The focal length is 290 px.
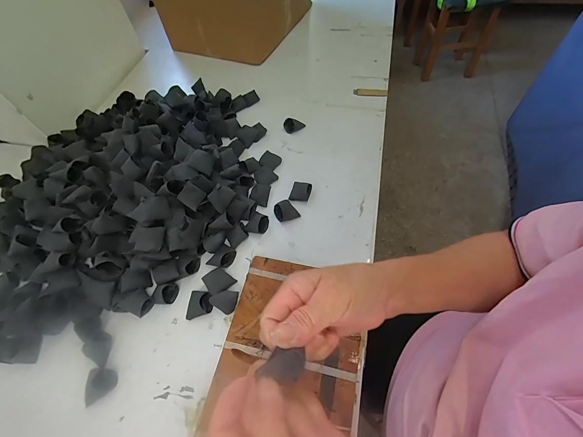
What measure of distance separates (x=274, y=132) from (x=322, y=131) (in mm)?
103

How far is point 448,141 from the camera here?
1.514 m

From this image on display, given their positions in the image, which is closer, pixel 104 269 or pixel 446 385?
pixel 446 385

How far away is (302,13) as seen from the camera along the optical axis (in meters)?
0.845

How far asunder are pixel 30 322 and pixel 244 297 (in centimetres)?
30.7

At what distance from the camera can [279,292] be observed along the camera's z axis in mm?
227

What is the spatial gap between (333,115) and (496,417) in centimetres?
55.6

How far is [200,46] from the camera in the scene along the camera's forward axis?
2.570ft

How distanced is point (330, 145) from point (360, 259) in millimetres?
257

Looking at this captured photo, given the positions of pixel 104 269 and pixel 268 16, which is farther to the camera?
pixel 268 16

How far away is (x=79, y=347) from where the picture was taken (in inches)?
16.19

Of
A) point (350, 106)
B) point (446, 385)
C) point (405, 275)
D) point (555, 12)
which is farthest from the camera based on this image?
point (555, 12)

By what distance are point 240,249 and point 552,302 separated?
38.4 centimetres

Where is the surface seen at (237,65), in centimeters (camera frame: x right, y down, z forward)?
(-14.1, -40.0, 76.2)

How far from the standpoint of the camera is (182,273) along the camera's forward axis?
44.3 cm

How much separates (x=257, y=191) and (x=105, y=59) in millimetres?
594

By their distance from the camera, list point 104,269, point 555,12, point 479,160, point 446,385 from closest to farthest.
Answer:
point 446,385, point 104,269, point 479,160, point 555,12

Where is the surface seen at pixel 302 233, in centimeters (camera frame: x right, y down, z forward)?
(1.8, 2.5, 49.1)

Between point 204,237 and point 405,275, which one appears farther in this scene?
point 204,237

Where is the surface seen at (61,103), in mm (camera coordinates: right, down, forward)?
(-572, -285, 724)

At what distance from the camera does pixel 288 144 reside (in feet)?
1.985

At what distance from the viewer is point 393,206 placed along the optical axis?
137.1cm

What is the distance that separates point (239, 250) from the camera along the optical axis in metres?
0.479
